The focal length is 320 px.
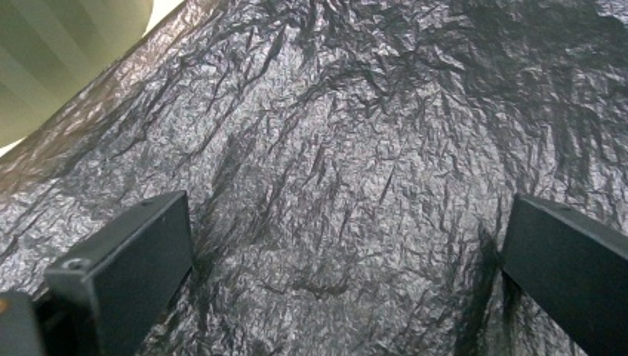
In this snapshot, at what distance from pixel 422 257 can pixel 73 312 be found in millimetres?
89

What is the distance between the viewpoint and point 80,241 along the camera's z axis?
86mm

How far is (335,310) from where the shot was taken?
9.6 centimetres

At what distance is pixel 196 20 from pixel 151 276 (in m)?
0.120

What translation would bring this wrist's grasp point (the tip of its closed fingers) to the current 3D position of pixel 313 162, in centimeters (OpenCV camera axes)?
(-0.9, -1.2, 0.2)

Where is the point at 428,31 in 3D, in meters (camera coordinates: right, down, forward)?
(0.052, -0.065, 0.143)

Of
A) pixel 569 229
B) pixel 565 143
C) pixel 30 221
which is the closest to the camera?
pixel 569 229

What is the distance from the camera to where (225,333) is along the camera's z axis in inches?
3.59

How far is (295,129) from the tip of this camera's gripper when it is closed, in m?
0.030

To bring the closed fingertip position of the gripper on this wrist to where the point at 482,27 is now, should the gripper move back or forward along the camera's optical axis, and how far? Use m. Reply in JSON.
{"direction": "forward", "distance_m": 0.033}

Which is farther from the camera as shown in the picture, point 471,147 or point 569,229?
point 471,147

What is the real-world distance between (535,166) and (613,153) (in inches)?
1.13

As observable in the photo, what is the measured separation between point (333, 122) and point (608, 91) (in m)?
0.108

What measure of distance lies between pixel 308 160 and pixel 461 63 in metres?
0.079

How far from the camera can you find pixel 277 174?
0.112 m

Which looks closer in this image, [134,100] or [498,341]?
[498,341]

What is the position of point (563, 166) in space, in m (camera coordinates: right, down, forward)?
(0.087, -0.004, 0.111)

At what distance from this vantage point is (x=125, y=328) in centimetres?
6.0

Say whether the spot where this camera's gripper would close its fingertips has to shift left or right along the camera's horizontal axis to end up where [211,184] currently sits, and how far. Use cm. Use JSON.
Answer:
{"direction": "left", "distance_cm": 4.4}

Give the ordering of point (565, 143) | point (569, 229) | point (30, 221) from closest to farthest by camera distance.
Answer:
point (569, 229) → point (30, 221) → point (565, 143)

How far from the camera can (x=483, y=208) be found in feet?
0.350

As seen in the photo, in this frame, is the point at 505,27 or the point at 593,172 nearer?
the point at 593,172

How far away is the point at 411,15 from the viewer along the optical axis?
0.483 feet

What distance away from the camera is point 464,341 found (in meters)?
0.092

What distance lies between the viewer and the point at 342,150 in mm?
117

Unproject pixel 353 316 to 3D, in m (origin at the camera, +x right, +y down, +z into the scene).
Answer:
(0.012, 0.041, 0.095)

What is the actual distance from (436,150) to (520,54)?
2.20 inches
